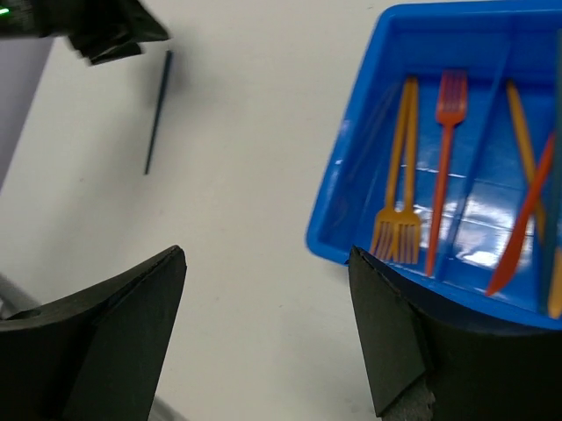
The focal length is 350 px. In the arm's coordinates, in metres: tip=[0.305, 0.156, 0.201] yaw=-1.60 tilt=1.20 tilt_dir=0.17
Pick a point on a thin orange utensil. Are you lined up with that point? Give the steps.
Thin orange utensil: pixel (453, 91)
Where the gripper would land if lowered vertically: (369, 282)
Offset right in the picture ≈ 0.087 m
Offset up in the picture ≈ 0.160 m
Picture right, in the arm's axes = (cos(yaw), sin(yaw)) = (cos(-1.60), sin(-1.60)) = (-0.029, -1.000)
Picture up, in the arm's axes = (-sin(yaw), cos(yaw)) = (1.000, -0.029)
Move = offset right × picture right + offset up × picture up = 0.087 × (-0.029, -1.000) + 0.160 × (1.000, -0.029) = (0.157, -0.092) m
Goal = tip + move = (0.305, 0.156) + (0.157, -0.092) = (0.462, 0.064) m
Distance to move = √(0.157² + (-0.092)²) = 0.182 m
Lined up (within 0.02 m)? 0.182 ≥ 0.02, so no
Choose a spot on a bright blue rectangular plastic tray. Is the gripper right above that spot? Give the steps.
Bright blue rectangular plastic tray: pixel (502, 41)
Where the gripper would land if lowered vertically: (369, 282)
Offset right in the picture ≈ 0.121 m
Offset up in the picture ≈ 0.162 m
Picture right, in the arm's axes = (cos(yaw), sin(yaw)) = (cos(-1.60), sin(-1.60)) = (-0.029, -1.000)
Picture up, in the arm's axes = (-sin(yaw), cos(yaw)) = (1.000, -0.029)
Move = offset right × picture right + offset up × picture up = 0.121 × (-0.029, -1.000) + 0.162 × (1.000, -0.029) = (0.158, -0.126) m
Goal = tip + move = (0.305, 0.156) + (0.158, -0.126) = (0.463, 0.030) m
Distance to move = √(0.158² + (-0.126)²) = 0.202 m
Lined up (within 0.02 m)? 0.202 ≥ 0.02, so no
